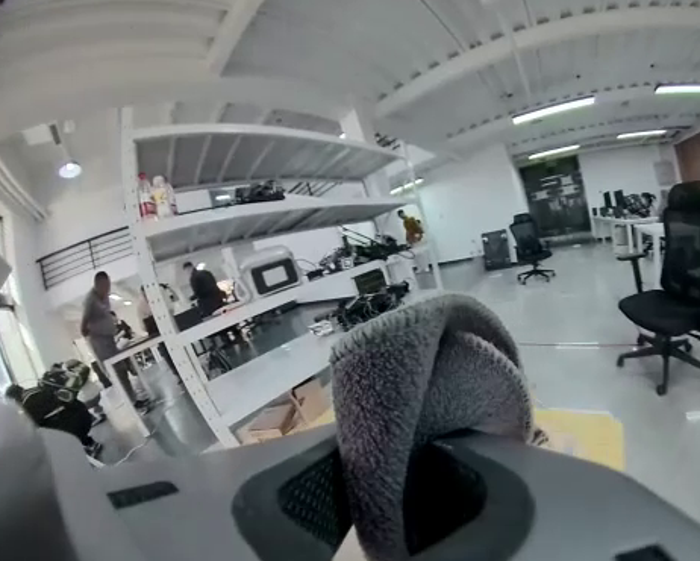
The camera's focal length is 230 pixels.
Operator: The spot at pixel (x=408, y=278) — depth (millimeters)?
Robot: approx. 2402 millimeters
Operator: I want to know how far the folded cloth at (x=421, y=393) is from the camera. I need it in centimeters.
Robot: approx. 6.2 centimeters
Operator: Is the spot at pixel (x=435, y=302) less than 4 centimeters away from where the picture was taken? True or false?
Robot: false
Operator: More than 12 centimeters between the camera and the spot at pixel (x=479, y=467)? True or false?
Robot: false
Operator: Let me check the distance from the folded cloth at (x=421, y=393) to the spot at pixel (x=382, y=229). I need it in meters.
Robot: approx. 2.339 meters
